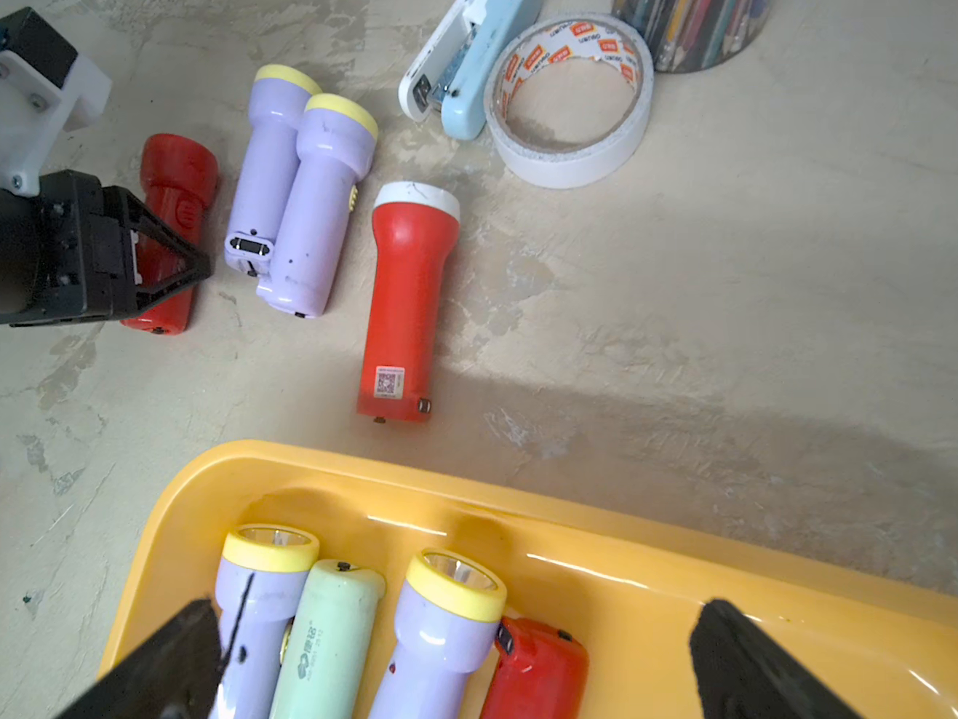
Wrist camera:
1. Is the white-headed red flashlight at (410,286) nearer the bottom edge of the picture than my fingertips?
No.
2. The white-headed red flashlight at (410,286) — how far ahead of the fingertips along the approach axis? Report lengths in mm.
185 millimetres ahead.
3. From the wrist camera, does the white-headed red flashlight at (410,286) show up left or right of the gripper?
Easy: left.
